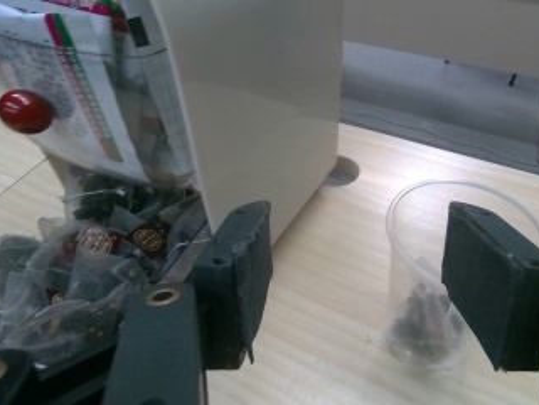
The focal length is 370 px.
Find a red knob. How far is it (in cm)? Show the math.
Pixel: (24, 110)
Endpoints: (15, 131), (34, 93)
Size in the image = √((34 − 15)² + (131 − 93)²) = 42 px
Physical size ≈ 1.7 cm
Depth = focal length × physical size ÷ size in the image = 370 × 1.7 ÷ 42 = 15.0 cm
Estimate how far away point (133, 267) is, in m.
0.190
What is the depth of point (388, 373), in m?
0.206
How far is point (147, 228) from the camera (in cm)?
20.6
